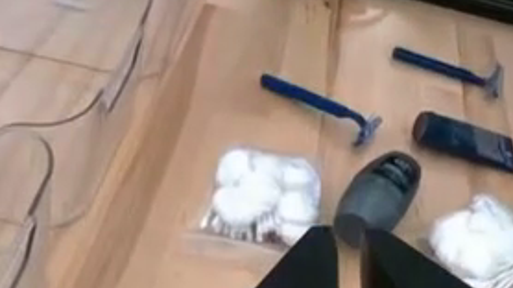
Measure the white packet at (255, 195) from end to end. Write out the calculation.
Physical size ≈ 7.6 cm
Endpoints: (214, 188), (317, 207)
Size in pixels = √((317 − 214)² + (207 − 188)²) = 105 px
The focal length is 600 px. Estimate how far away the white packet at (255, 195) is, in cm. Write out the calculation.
Depth = focal length × physical size ÷ size in pixels = 600 × 7.6 ÷ 105 = 43.4 cm
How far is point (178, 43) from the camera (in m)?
0.56
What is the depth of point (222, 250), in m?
0.41
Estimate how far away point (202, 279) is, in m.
0.39
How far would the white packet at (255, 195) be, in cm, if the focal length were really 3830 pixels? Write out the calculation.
Depth = focal length × physical size ÷ size in pixels = 3830 × 7.6 ÷ 105 = 277.2 cm
